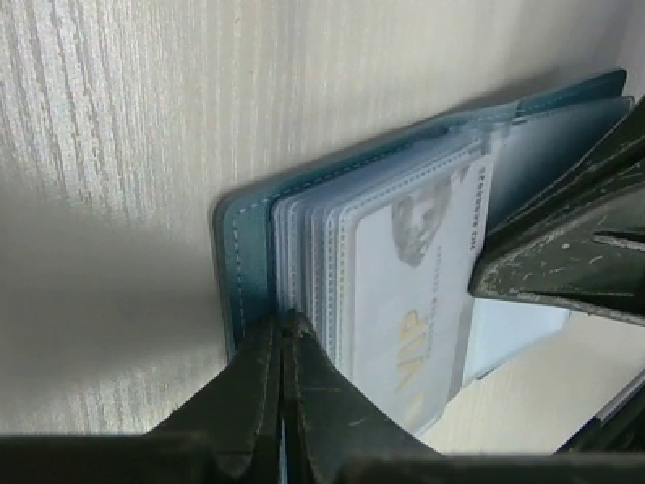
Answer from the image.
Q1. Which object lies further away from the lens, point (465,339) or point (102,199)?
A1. Point (465,339)

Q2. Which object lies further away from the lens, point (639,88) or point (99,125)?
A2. Point (639,88)

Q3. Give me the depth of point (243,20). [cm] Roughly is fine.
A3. 12 centimeters

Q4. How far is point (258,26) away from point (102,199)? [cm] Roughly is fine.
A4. 4 centimeters

